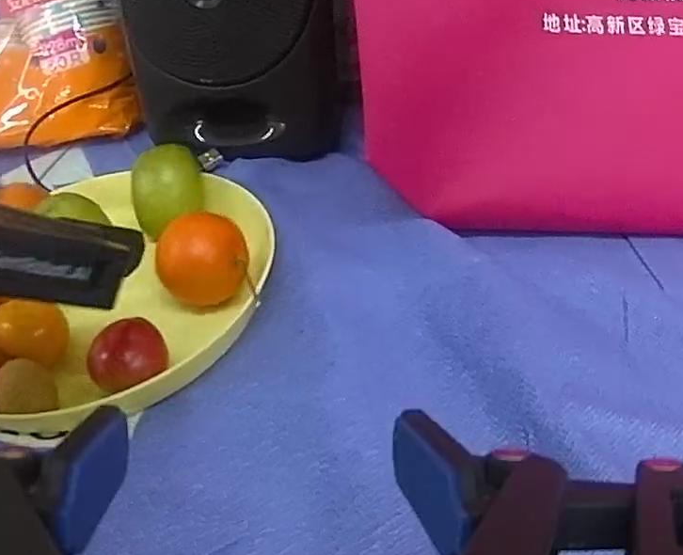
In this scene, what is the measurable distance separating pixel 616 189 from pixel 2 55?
0.401 meters

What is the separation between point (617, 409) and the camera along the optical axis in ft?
0.785

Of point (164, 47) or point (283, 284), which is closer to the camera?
point (283, 284)

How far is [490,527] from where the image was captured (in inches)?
3.04

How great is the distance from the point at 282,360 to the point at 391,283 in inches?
2.41

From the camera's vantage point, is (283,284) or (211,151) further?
(211,151)

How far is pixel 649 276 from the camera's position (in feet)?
0.990

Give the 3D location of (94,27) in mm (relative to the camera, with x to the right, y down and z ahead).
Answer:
(-168, -173, 442)

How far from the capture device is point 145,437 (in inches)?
9.80

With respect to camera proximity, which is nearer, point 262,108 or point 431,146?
point 431,146

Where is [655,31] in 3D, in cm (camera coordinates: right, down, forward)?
(15.6, -11.6, 30.3)

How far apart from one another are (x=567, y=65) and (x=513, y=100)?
0.033m

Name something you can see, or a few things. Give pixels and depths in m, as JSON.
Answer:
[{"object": "blue cloth", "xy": [579, 325], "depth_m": 0.279}]

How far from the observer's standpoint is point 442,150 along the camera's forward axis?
1.034 ft

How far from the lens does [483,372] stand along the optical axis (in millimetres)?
262

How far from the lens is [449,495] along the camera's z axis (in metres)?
0.096

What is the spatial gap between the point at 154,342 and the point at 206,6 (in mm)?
210

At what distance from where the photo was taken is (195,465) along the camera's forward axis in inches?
9.33
